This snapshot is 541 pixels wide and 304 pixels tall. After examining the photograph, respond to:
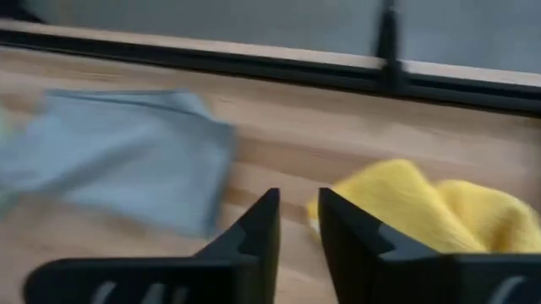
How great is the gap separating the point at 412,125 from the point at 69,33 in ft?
1.57

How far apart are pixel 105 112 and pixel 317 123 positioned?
28.2 centimetres

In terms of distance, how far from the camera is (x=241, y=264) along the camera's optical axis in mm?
41

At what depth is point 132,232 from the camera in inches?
12.30

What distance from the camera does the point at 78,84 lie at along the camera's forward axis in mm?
388

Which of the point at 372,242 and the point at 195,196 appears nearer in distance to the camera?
the point at 372,242

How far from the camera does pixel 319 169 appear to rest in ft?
0.92

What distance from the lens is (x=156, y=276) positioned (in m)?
0.04

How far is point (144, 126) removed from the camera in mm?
343

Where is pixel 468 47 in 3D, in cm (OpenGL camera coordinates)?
(19.4, 10.6, -27.1)

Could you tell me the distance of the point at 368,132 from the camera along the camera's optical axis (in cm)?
27.6

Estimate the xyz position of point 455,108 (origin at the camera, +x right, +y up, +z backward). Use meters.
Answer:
(0.175, 0.043, -0.262)

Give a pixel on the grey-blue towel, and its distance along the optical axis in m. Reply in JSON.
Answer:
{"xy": [118, 156], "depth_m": 0.340}

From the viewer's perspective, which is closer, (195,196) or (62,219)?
(195,196)

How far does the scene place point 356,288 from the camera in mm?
69

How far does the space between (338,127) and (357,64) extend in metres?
0.07

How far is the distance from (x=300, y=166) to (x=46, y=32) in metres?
0.44

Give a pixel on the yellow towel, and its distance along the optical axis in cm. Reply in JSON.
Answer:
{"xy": [423, 207], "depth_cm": 22.8}
